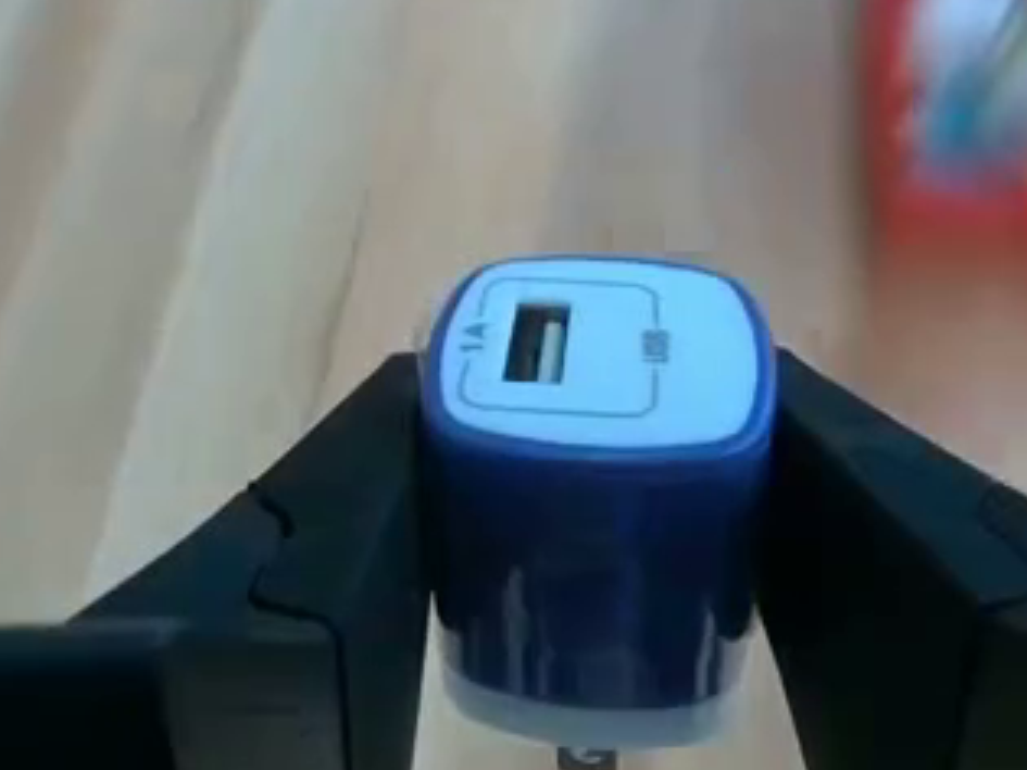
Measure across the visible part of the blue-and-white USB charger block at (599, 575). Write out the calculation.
Physical span ≈ 4.4 cm
Opposite edges: (599, 259), (599, 748)
Apparent span = 748 - 259 = 489 px
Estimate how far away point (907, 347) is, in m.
0.269
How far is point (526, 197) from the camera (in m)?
0.289
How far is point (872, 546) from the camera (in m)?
0.074
